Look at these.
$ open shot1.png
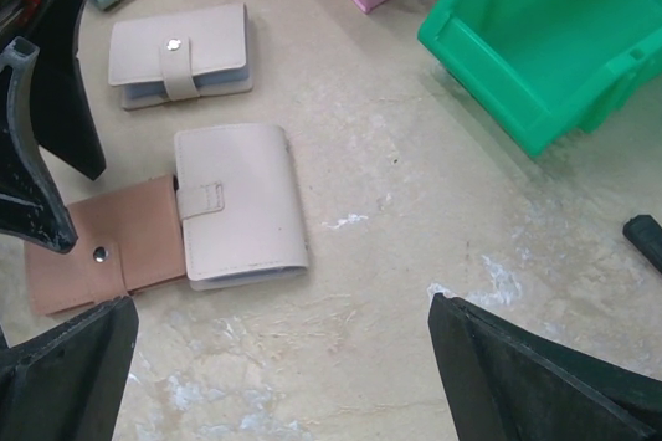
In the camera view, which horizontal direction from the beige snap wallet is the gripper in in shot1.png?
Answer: right
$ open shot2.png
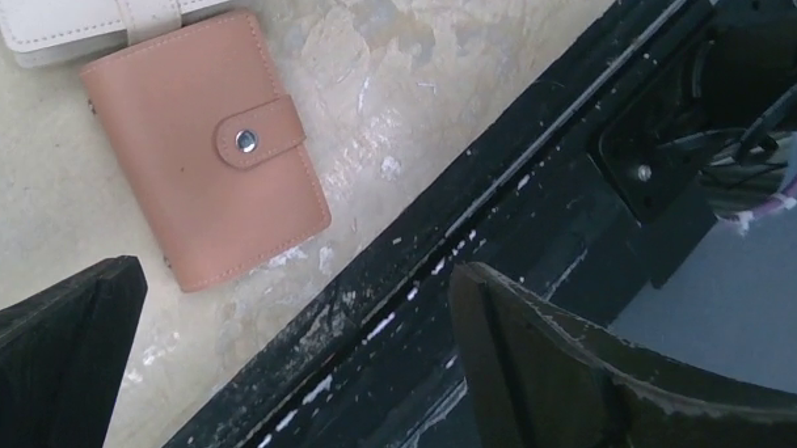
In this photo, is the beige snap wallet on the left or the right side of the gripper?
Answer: left
